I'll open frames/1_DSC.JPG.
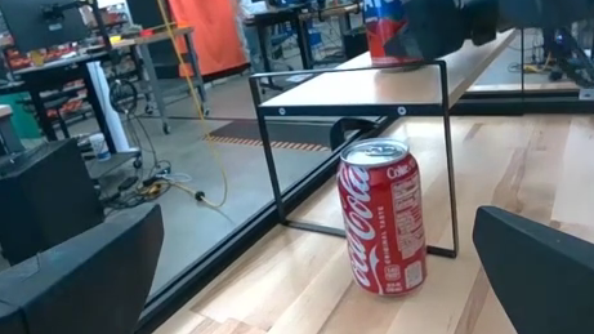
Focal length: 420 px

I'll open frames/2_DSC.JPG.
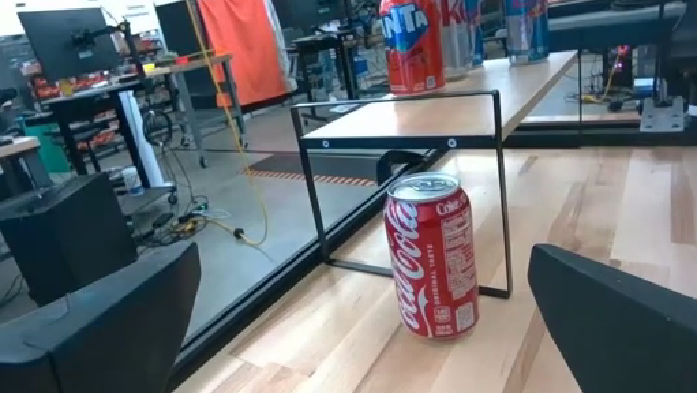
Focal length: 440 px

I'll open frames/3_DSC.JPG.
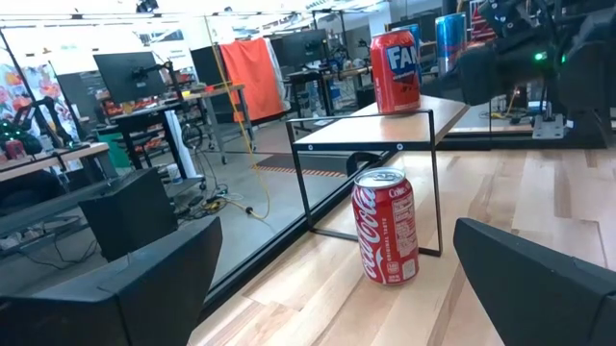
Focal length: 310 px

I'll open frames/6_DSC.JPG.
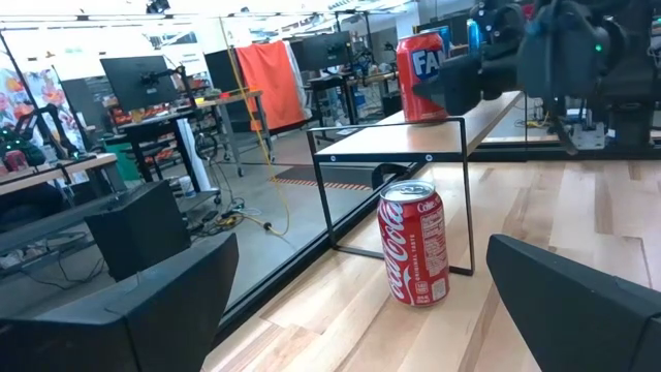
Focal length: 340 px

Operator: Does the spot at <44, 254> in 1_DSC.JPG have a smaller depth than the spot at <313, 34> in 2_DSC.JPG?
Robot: yep
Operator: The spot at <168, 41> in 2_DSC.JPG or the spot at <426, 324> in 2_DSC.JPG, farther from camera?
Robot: the spot at <168, 41> in 2_DSC.JPG
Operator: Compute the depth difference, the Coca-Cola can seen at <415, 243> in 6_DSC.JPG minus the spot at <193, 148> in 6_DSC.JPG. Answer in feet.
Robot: roughly -10.9 feet
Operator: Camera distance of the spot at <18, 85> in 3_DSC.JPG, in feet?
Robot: roughly 10.8 feet
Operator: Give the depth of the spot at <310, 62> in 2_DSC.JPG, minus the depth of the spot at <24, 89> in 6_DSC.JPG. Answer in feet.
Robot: 5.5 feet
